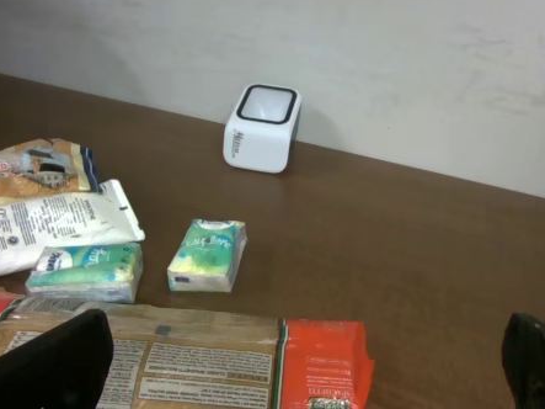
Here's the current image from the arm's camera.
| the green tissue pack seen at (206, 261) horizontal offset from tool tip | 8.4 centimetres to the left. |
| depth reading for the green tissue pack seen at (206, 261) | 33.3 centimetres. |
